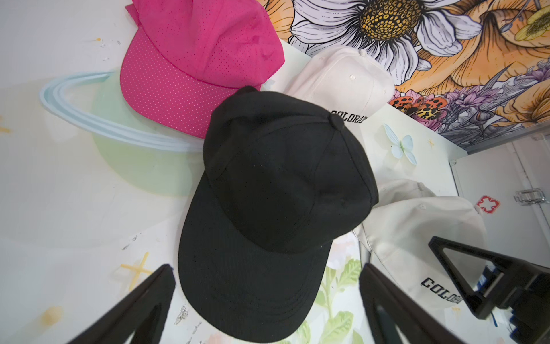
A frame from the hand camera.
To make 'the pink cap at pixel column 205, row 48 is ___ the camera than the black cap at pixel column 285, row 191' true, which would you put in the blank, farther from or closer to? farther from
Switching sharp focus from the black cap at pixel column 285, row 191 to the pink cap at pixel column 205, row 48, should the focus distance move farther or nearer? farther
